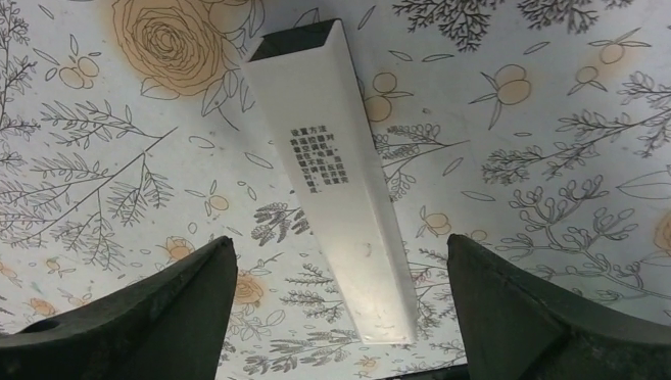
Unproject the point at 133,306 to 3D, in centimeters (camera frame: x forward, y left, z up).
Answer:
(8.6, 3.9, -2.3)

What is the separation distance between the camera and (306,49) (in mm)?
124

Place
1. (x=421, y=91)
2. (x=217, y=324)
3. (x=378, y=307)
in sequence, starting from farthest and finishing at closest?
(x=378, y=307)
(x=421, y=91)
(x=217, y=324)

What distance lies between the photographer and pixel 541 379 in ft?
0.26

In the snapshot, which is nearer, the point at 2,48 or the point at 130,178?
the point at 2,48

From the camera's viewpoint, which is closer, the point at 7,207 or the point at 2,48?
the point at 2,48

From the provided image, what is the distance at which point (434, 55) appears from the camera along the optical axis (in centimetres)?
14.6

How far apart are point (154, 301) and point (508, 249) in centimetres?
15.7

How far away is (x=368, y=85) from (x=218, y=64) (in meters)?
0.06

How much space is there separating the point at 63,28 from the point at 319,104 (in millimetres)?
102

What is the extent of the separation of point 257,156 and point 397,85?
66 mm

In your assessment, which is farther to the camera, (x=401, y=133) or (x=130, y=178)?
(x=130, y=178)

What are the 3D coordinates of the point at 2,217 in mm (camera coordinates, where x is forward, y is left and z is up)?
(239, 179, -15)

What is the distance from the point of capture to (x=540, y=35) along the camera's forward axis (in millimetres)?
136

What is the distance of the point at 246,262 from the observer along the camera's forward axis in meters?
0.23

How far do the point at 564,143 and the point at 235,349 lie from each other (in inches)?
9.37

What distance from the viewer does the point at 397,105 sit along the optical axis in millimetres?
160

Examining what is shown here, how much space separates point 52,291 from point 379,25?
0.877ft

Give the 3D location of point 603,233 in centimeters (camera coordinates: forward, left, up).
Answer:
(18.2, -11.3, -1.8)

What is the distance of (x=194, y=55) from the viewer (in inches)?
6.27

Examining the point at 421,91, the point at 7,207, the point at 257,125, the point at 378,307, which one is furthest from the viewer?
the point at 7,207

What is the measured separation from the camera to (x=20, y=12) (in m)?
0.16

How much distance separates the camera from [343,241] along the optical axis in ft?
0.57
